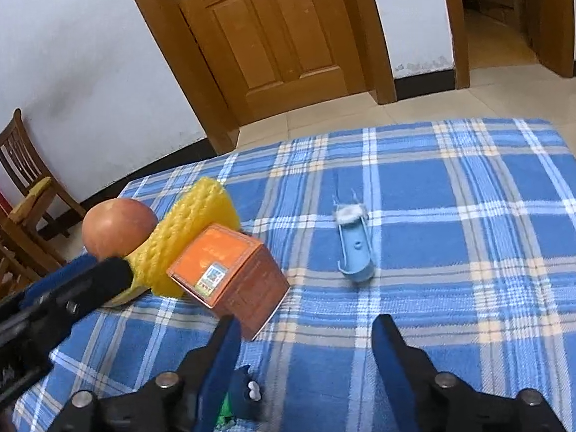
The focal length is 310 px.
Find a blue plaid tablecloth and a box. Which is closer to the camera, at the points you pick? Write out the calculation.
Blue plaid tablecloth: pixel (478, 216), depth ≈ 17.9 cm
Box: pixel (229, 276), depth ≈ 14.7 cm
Compare the depths: 14.7 < 17.9
Answer: box
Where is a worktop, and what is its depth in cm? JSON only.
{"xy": [503, 246], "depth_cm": 16.0}
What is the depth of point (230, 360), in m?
0.102
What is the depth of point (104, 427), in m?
0.058
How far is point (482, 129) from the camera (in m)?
0.231
